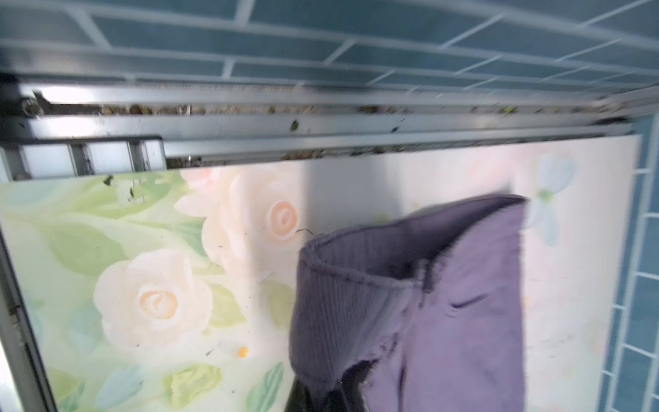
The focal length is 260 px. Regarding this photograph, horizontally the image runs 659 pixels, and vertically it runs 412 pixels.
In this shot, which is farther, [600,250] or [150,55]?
[600,250]

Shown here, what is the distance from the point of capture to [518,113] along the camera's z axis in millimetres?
357

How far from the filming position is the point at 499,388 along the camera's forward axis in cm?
33.4

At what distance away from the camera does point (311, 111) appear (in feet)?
0.765

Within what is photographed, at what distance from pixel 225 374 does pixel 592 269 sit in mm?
547

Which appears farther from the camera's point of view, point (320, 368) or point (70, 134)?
point (70, 134)

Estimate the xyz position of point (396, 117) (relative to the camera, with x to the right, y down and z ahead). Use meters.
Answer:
(0.067, -0.083, 0.276)

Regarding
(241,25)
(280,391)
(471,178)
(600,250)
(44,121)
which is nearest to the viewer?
(241,25)

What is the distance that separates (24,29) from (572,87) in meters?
0.501

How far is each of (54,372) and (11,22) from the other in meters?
0.169

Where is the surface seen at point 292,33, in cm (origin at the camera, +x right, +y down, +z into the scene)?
(-2.1, -8.5, 14.2)

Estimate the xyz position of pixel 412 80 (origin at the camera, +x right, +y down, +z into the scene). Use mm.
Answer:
(75, -106, 249)

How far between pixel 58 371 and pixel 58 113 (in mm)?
150

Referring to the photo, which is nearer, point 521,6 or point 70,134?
point 521,6

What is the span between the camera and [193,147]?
0.178m

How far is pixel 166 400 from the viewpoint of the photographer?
6.52 inches

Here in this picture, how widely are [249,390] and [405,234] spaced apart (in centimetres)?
17.9

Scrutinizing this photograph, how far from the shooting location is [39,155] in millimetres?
140

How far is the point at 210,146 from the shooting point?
183 millimetres

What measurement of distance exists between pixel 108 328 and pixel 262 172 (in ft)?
0.433

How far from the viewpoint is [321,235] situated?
8.08 inches

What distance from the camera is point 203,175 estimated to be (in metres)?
0.165

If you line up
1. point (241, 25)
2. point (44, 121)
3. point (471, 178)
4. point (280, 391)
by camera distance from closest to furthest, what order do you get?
point (241, 25), point (44, 121), point (280, 391), point (471, 178)
